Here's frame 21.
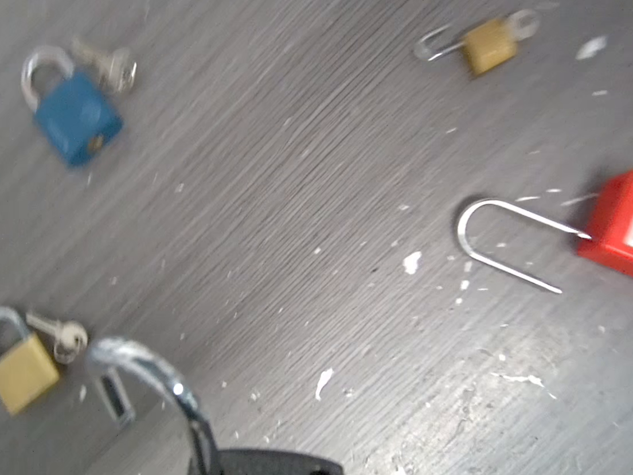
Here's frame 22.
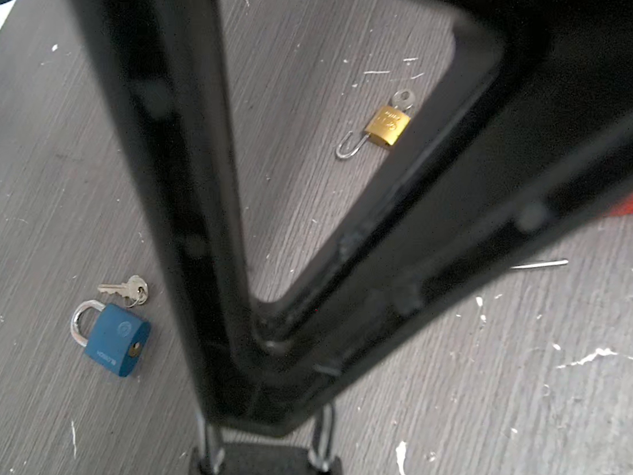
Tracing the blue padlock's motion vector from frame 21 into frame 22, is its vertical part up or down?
down
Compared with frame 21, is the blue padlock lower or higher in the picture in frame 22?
lower
